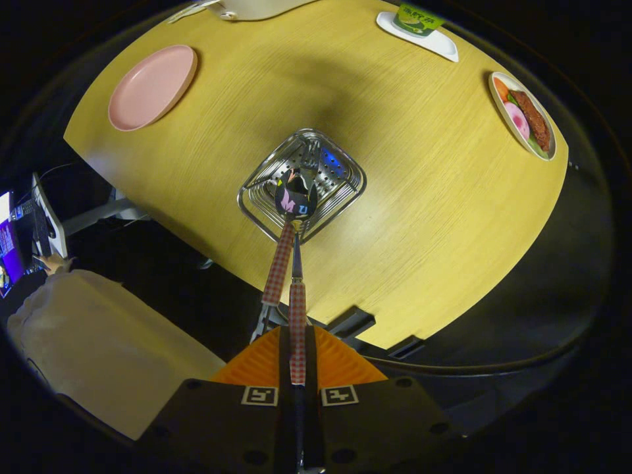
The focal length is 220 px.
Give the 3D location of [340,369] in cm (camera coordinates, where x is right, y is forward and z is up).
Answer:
(1.3, 8.3, -7.1)

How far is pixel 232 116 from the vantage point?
225mm

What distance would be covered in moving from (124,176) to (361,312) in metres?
0.505

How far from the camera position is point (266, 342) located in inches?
4.36

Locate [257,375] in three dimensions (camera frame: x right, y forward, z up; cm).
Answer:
(-2.5, 7.6, -7.2)

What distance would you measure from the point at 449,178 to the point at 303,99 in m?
0.218

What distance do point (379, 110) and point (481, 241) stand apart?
266mm

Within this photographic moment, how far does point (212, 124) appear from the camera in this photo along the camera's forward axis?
0.230 m

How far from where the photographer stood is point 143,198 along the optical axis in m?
0.276

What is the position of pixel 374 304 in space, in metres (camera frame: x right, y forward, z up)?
(0.100, 0.335, -0.127)

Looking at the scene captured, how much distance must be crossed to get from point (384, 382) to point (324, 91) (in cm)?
30.4

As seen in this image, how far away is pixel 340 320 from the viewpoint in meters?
0.343

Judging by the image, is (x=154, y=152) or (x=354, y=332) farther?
(x=354, y=332)

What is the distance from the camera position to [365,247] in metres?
0.292

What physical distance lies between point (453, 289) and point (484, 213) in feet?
0.523

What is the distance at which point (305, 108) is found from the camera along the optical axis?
0.218 m

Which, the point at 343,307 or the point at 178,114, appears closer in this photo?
the point at 178,114

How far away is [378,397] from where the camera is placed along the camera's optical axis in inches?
2.13

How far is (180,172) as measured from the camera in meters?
0.258

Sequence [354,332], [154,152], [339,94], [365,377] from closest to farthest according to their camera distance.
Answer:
1. [365,377]
2. [339,94]
3. [154,152]
4. [354,332]

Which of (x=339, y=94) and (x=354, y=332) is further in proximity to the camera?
(x=354, y=332)

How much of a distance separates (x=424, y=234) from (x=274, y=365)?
0.268m

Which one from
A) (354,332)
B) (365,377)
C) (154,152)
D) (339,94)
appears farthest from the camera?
(354,332)
